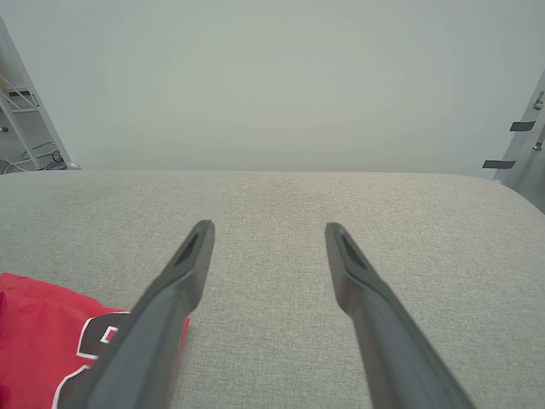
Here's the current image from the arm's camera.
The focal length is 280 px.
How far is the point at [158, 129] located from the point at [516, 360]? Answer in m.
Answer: ~0.777m
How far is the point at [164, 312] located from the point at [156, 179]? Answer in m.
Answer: ~0.468m
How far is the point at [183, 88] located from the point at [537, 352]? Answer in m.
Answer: ~0.719m
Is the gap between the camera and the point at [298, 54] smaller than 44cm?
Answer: No
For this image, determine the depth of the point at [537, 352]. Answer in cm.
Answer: ~23.9cm
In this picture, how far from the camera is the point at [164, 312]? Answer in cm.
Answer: ~6.9cm
